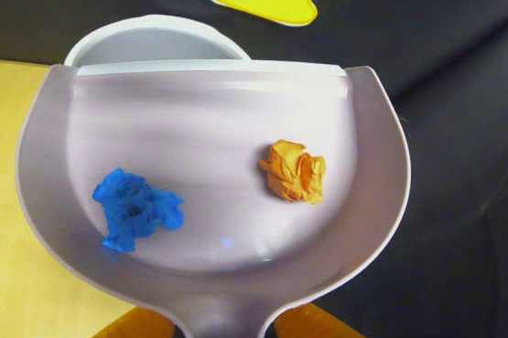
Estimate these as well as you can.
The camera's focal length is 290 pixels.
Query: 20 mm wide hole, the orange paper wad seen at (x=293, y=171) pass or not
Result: No
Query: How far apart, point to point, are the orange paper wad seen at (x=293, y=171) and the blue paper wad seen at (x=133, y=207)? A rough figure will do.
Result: Roughly 94 mm
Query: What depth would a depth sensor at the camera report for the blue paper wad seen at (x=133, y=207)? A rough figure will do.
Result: Roughly 159 mm
